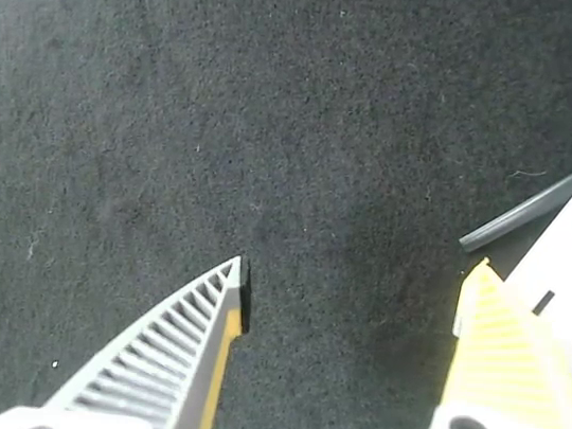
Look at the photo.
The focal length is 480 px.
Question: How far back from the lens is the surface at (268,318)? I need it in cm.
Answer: Approximately 16.3 cm.

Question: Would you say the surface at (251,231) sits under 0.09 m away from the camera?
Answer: no

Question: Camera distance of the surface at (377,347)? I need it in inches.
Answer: 5.8 in or so.

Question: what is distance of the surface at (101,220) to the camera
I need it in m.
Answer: Maybe 0.198 m.

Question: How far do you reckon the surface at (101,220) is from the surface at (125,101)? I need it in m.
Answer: Just about 0.052 m.

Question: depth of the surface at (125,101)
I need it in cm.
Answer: 20.3 cm from the camera.

